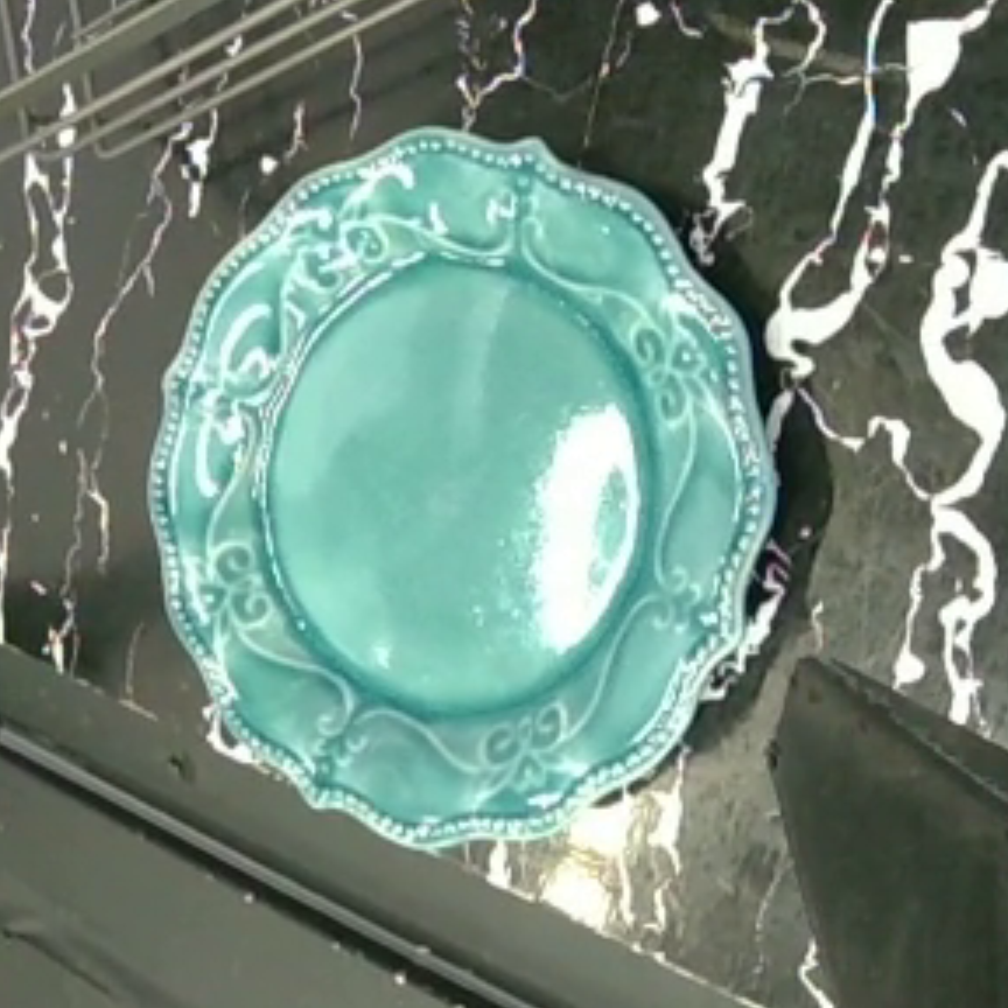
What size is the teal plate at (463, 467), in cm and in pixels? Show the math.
Actual size ≈ 20.1 cm
Opposite edges: (408, 138), (515, 833)
Size in pixels = √((515 − 408)² + (833 − 138)²) = 703 px
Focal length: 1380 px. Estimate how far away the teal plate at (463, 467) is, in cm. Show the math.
Depth = focal length × actual size ÷ size in pixels = 1380 × 20.1 ÷ 703 = 39.5 cm
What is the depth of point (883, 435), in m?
0.352
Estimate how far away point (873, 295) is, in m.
0.353
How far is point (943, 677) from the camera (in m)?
0.344
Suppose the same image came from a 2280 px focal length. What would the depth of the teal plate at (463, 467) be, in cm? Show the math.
Depth = focal length × actual size ÷ size in pixels = 2280 × 20.1 ÷ 703 = 65.2 cm
